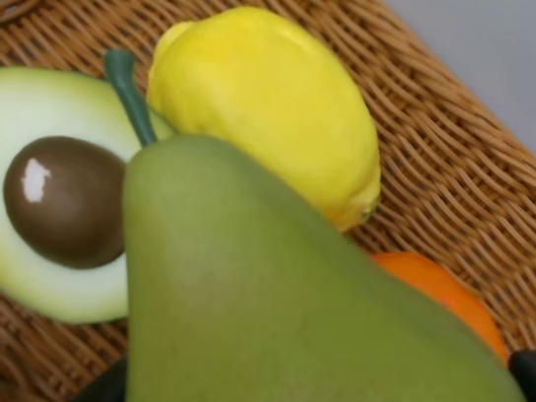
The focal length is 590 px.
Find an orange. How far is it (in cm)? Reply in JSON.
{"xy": [417, 270], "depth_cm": 18.8}
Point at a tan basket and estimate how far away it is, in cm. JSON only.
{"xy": [471, 203], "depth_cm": 22.4}
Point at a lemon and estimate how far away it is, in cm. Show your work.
Position in the image: (241, 76)
Endpoints: (164, 33), (379, 164)
Apparent size = sqrt((379 - 164)^2 + (164 - 33)^2) = 252 px
Physical size: about 7.9 cm
Distance = focal length * physical size / apparent size = 590 * 7.9 / 252 = 18.5 cm
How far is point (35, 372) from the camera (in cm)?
18.5
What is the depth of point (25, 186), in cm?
15.1
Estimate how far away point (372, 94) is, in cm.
21.9
